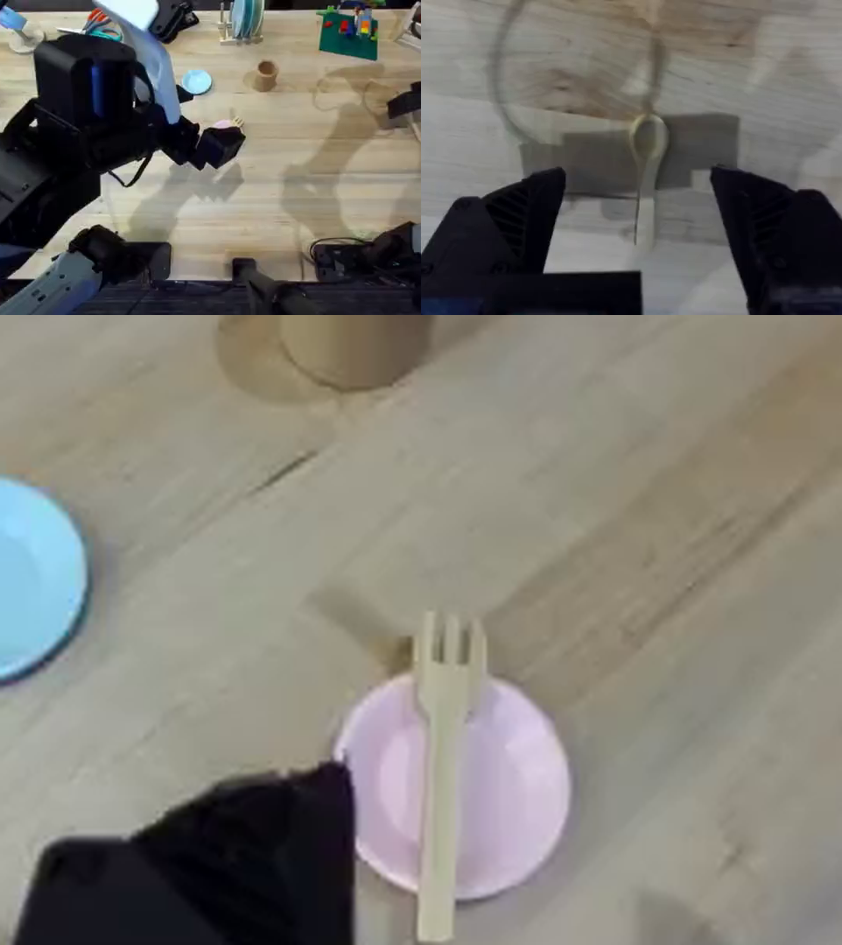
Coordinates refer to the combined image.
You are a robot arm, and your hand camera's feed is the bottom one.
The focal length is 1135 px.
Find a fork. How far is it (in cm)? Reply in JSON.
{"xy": [441, 771], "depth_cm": 37.4}
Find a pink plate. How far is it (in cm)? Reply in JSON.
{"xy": [500, 790], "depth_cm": 37.9}
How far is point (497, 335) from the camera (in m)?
0.452
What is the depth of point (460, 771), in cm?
38.1
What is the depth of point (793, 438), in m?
0.444
